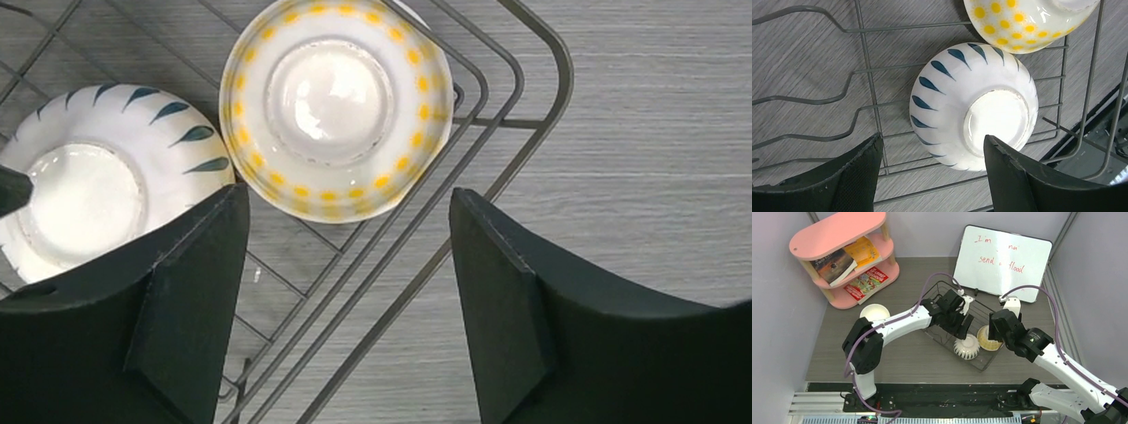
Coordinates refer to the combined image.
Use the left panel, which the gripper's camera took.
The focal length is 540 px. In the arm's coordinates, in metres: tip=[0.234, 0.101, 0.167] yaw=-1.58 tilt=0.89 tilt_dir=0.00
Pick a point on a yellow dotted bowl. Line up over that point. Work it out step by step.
Yellow dotted bowl: pixel (335, 102)
Going straight down, the gripper lands at: (353, 179)
Offset right in the image ~ -0.007 m
Offset up in the image ~ 0.033 m
Image right, in the arm's axes = (cos(yaw), sin(yaw)) = (cos(-1.58), sin(-1.58)) = (-0.009, -1.000)
Image up, in the arm's axes = (-sin(yaw), cos(yaw)) = (1.000, -0.009)
Move = offset right * image right + offset up * image up = -0.007 * (-0.009, -1.000) + 0.033 * (1.000, -0.009) = (0.033, 0.007) m
Goal = tip + move = (0.234, 0.101) + (0.033, 0.007) = (0.267, 0.108) m
Distance to move = sqrt(0.033**2 + 0.007**2) = 0.034 m
Lined up before the move (within 0.02 m)? 0.034 >= 0.02, so no
